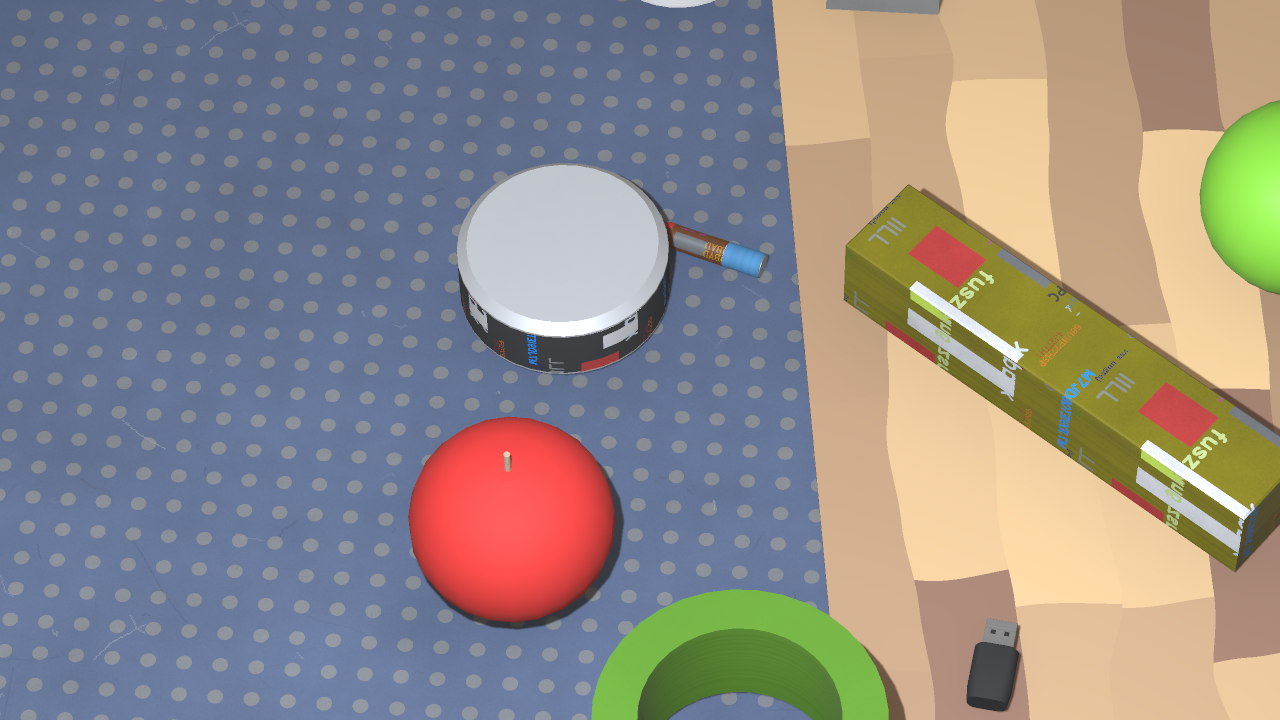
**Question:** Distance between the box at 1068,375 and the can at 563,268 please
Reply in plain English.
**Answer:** It comes to 21 cm.

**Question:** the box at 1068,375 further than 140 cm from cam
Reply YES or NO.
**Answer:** YES

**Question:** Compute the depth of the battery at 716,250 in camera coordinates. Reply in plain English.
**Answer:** About 184 cm from the camera.

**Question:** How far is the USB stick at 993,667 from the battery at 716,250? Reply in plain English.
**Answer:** Roughly 22 cm.

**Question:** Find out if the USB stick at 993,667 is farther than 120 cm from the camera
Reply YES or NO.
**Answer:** YES

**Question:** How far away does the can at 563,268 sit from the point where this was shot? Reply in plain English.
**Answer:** It's about 180 cm away.

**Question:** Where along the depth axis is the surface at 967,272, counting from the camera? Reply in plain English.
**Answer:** Depth: 179 cm.

